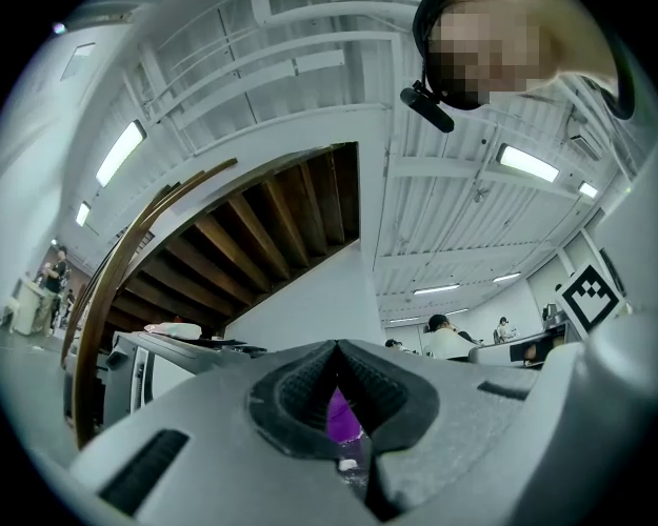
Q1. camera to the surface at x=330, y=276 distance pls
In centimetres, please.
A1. 194.3 centimetres

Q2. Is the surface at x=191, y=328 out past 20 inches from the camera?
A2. yes

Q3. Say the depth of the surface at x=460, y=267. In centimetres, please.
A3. 305.6 centimetres

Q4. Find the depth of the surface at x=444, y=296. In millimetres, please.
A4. 4334 millimetres

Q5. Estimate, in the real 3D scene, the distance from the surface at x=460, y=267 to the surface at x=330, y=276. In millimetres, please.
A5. 3240 millimetres

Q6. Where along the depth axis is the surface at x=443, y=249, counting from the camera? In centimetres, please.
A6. 252.6 centimetres

